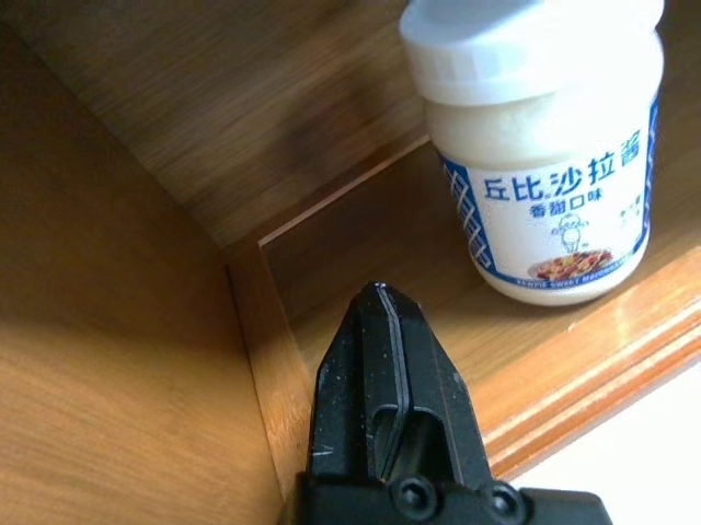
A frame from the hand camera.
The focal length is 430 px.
Question: Between the spot at pixel [582, 186] and the spot at pixel [555, 19], which is nearer the lens?
Answer: The spot at pixel [555, 19]

Question: Report the depth value at the spot at pixel [360, 358]. (Unit: centimetres)
Answer: 8 cm

Question: Of the spot at pixel [533, 69] and the spot at pixel [605, 412], which sits deeper in the scene?
Answer: The spot at pixel [605, 412]

